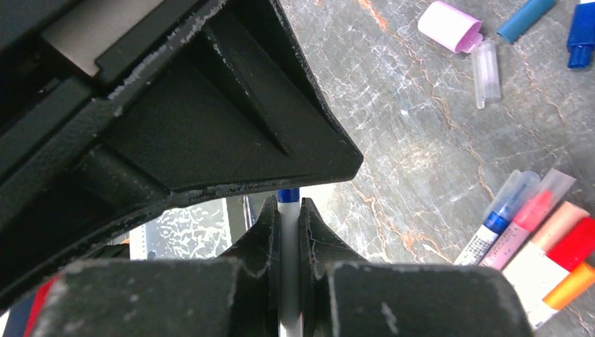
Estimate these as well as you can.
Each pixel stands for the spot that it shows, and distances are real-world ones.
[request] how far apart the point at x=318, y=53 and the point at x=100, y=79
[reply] About 11.7in, straight-line.
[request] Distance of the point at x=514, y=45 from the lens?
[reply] Approximately 7.9in.
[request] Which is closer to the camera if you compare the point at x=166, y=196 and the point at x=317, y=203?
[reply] Going with the point at x=166, y=196.
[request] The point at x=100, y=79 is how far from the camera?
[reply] About 2.3in from the camera.
